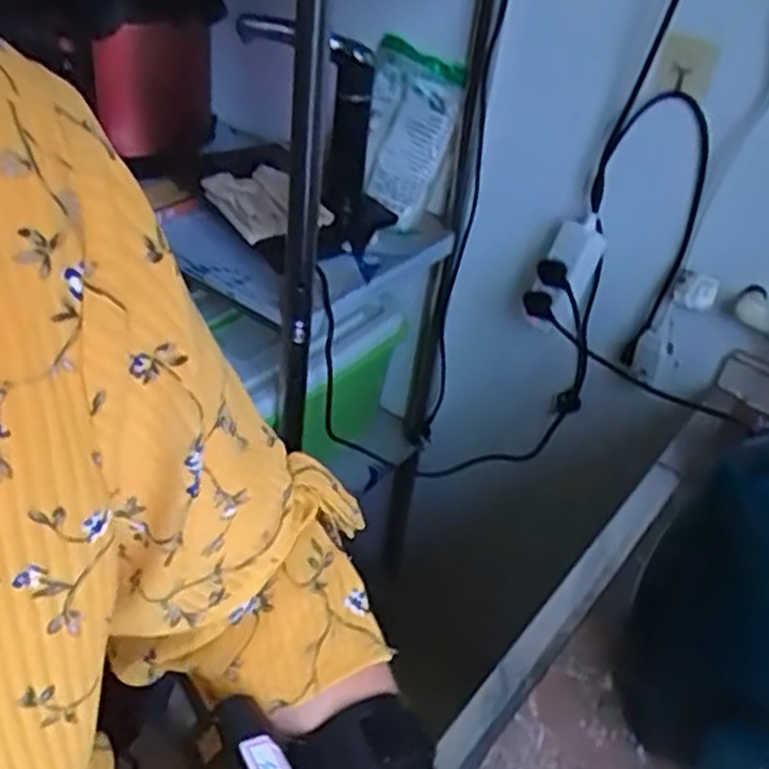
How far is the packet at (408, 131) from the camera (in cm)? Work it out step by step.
Edges: (425, 54), (397, 228)
True size ~ 22.2 cm
Size in the image = sqrt((425 - 397)**2 + (228 - 54)**2) = 176 px
Focal length ~ 810 px
Distance from the camera = focal length * true size / size in the image = 810 * 22.2 / 176 = 102.2 cm
